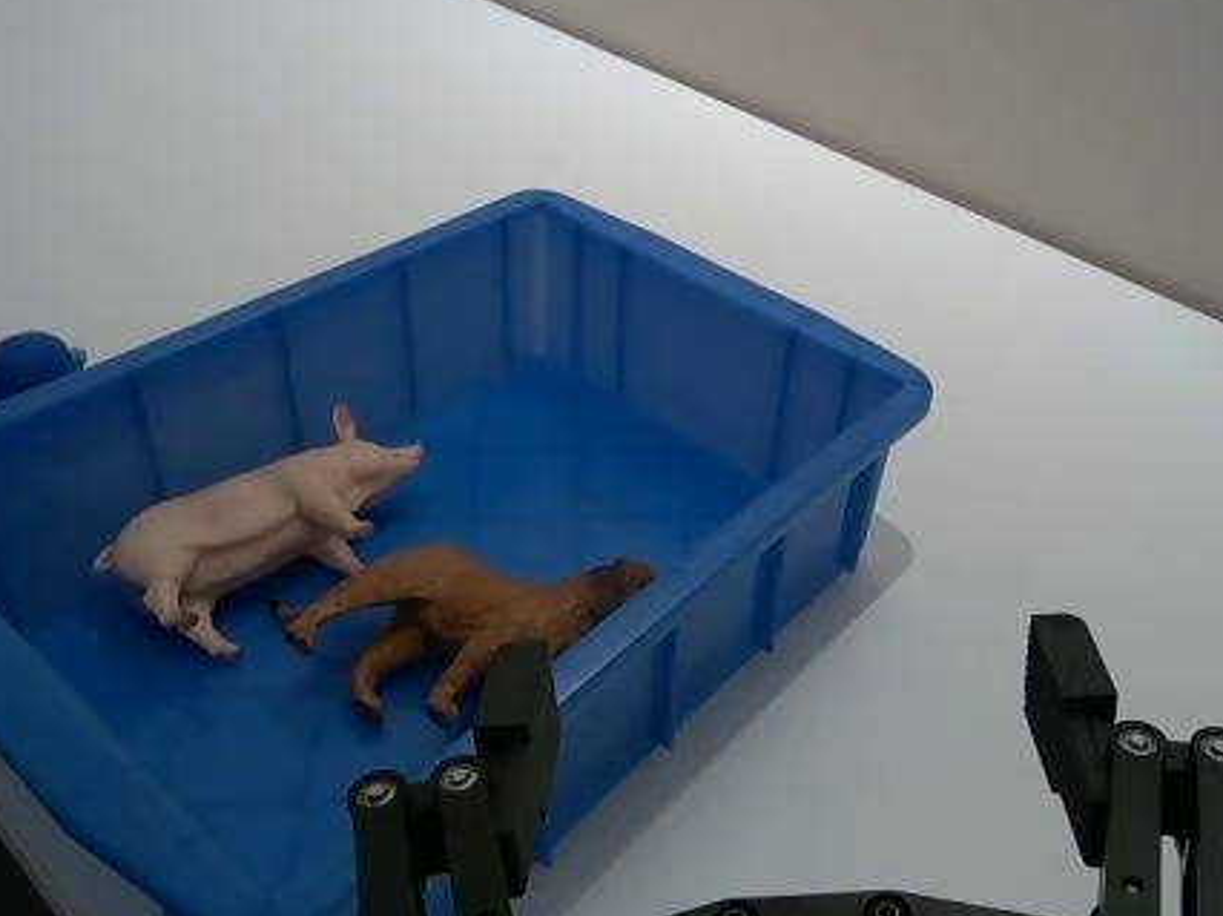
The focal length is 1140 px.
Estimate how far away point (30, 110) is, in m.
0.588
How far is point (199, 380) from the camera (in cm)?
33.3
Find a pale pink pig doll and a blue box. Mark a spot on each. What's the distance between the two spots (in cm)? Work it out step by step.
Pale pink pig doll: pixel (199, 544), depth ≈ 31.8 cm
Blue box: pixel (607, 397), depth ≈ 43.7 cm
Offset in the image plane ≈ 10.7 cm
Depth offset = 43.7 - 31.8 = 11.9 cm
Total distance = √(offset in the image plane² + depth offset²) = √(10.7² + 11.9²) = 16.0 cm
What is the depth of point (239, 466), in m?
0.355
